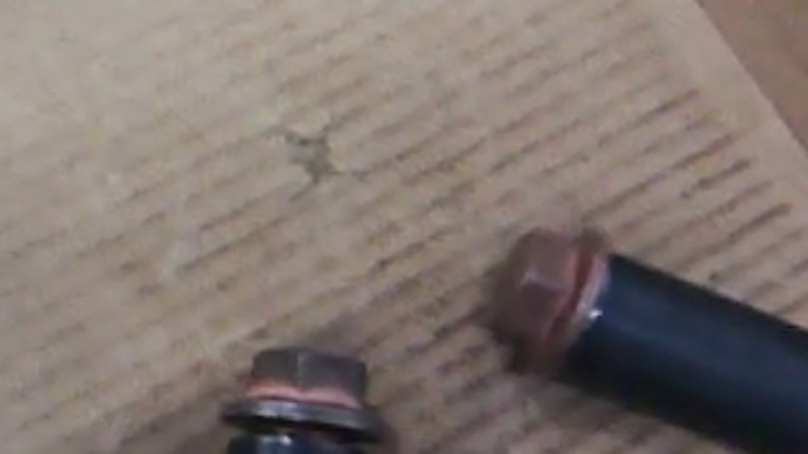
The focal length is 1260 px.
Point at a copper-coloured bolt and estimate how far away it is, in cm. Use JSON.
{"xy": [704, 360], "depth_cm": 15.7}
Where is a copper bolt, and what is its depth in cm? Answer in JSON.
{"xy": [550, 296], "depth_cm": 15.7}
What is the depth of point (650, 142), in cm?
18.1
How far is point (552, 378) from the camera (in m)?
0.170
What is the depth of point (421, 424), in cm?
16.7
